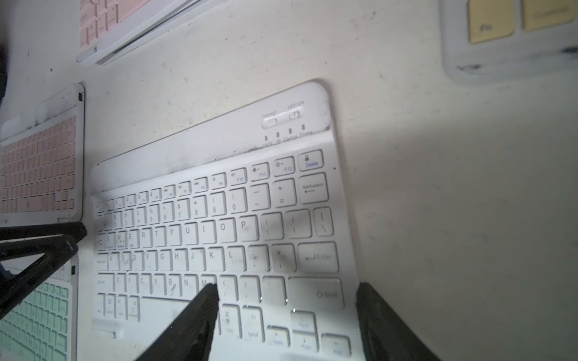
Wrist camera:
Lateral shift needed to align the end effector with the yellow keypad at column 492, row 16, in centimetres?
8.5 centimetres right
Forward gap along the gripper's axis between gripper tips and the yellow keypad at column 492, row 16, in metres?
~0.043 metres
